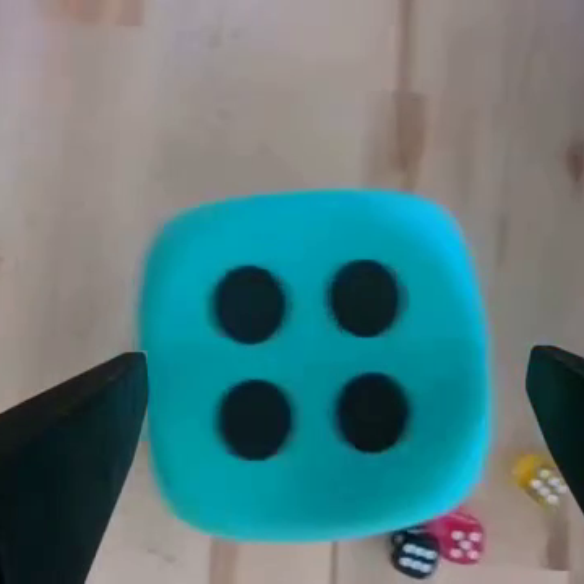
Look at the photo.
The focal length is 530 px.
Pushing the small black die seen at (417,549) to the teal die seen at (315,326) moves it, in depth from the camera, closer
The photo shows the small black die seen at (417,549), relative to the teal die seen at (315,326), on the right.
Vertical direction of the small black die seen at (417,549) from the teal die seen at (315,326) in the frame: down
